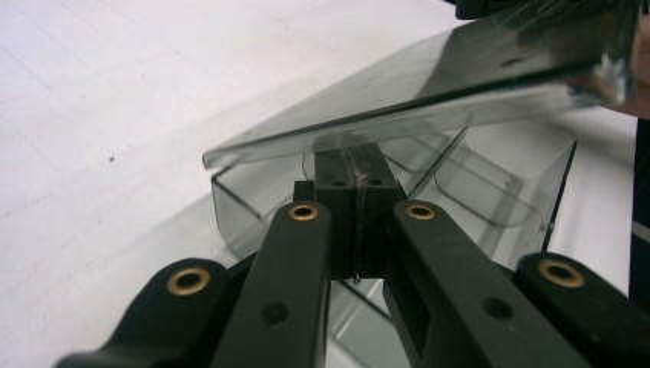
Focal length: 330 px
### between the surface at (411, 241) and the surface at (377, 42) which is further from camera
the surface at (377, 42)

### Can you tell how far the surface at (192, 203) is from the camera? Report lengths in centimetres.
about 17.4 centimetres

### Going by depth from the camera, is the surface at (219, 239) the nearer one relative to the surface at (92, 71)? Reply YES or NO.
YES

### Looking at this photo, what's the depth of the surface at (604, 195)? Report lengths in centimetres.
about 25.0 centimetres

### What is the distance between the camera and the surface at (170, 187)? Report lengths in centimetres.
about 17.8 centimetres

### Taking depth into account, what's the distance between the surface at (192, 203) and the surface at (377, 42)? Report lengths in centimetres.
about 27.4 centimetres

